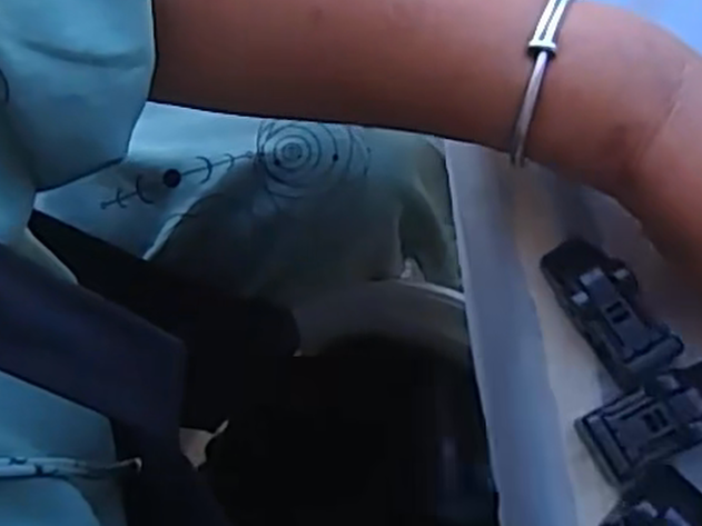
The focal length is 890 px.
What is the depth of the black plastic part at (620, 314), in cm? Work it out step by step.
Endpoints: (562, 242), (657, 374)
True size ≈ 5.5 cm
Apparent size = sqrt((657 - 562)^2 + (374 - 242)^2) = 163 px
Distance from the camera = focal length * true size / apparent size = 890 * 5.5 / 163 = 30.0 cm
